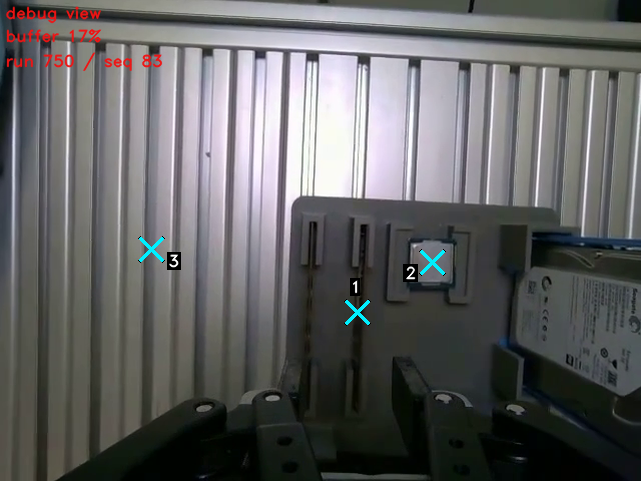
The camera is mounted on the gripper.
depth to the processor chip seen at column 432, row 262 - 28.9 cm
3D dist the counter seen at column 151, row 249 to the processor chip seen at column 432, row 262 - 21.2 cm
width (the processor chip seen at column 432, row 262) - 3.3 cm
